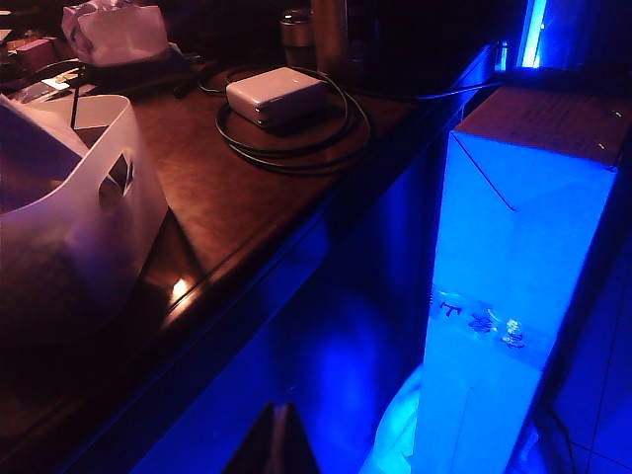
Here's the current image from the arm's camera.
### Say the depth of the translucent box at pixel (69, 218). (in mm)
216

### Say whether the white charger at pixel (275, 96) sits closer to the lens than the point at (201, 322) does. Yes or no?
no

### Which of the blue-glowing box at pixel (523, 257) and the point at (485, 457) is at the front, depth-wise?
blue-glowing box at pixel (523, 257)

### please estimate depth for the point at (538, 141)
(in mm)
327

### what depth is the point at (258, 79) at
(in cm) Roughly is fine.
49

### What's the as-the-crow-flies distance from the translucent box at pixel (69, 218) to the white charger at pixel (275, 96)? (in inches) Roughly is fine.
11

